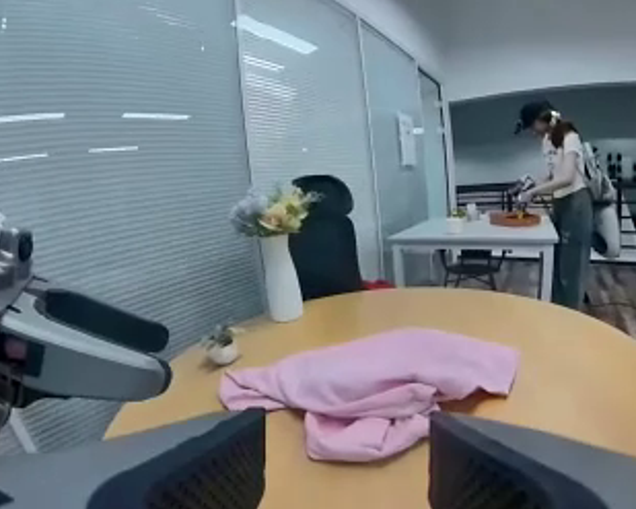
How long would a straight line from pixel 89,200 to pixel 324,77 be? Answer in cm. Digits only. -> 141.6
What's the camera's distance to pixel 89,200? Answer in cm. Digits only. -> 87.0
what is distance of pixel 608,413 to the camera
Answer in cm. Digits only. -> 29.1
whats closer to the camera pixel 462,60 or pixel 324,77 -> pixel 324,77
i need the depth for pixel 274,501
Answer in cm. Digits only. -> 29.0
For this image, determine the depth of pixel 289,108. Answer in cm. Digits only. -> 149.6
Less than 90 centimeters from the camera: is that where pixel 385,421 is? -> Yes.
